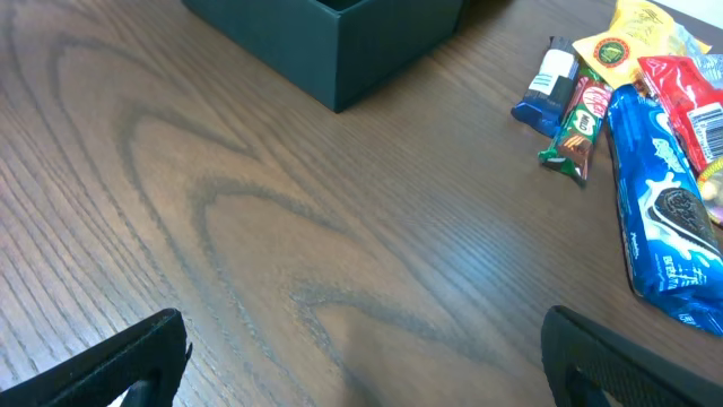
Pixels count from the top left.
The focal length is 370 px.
Q1. If the camera pans right, will the red packet near (691, 101) drift toward the middle of the frame?
A1. Yes.

Q2. After turning this image 90 degrees to the left, is the blue cookie packet near (669, 236) in the bottom or top half?
A2. Top.

Q3. On which side should I place a label so it stays clear of the red packet near (691, 101), left or right?
A3. Left.

Q4. From the camera's perspective, if the gripper moves sideways to knock the yellow snack packet near (644, 34) aside, is the gripper side farthest from the yellow snack packet near (644, 34) its left or right?
A4. Left.

Q5. Judging by the camera image, is 'the gripper is not to the left of the yellow snack packet near (644, 34)' true or false?
A5. False.

